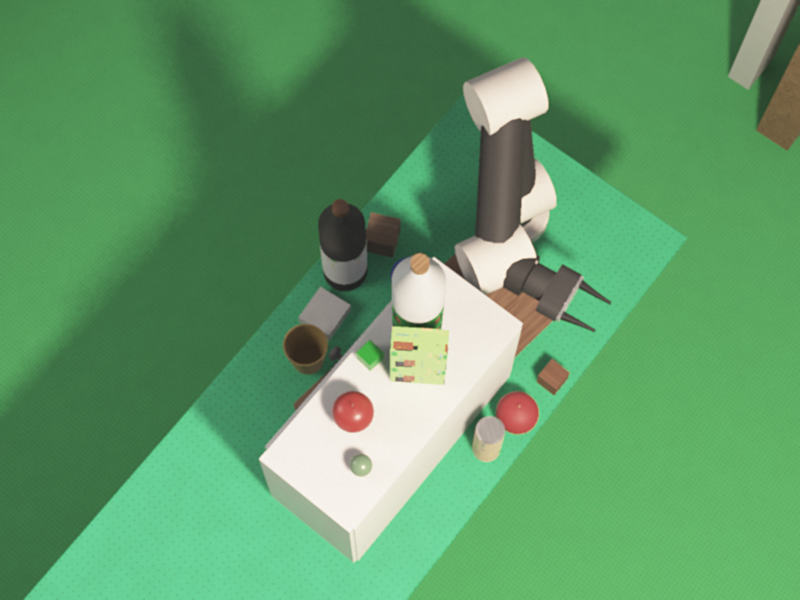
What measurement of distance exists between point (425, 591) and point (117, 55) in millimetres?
1582

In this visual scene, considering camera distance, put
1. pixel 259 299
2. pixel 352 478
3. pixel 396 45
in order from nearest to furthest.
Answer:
pixel 352 478, pixel 259 299, pixel 396 45

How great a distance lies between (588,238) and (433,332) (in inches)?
26.22

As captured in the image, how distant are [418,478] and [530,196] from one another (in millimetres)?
582

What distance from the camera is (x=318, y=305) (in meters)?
2.870

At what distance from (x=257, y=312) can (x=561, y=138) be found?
88.6 cm

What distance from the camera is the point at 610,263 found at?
293.6 centimetres

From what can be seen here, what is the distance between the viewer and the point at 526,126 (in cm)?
267.5

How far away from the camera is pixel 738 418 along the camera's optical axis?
11.347ft

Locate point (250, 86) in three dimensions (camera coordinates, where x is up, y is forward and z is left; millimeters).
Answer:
(546, 3763, 382)

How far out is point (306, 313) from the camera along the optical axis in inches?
112.76

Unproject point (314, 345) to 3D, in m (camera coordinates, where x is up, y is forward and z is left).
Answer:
(-0.088, 2.856, 0.166)

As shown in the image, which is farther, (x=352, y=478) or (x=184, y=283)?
(x=184, y=283)

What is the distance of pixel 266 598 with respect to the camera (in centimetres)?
269.9

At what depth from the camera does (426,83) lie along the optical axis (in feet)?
12.364

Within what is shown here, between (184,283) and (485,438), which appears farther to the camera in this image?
(184,283)

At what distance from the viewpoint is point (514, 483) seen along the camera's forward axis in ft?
11.157
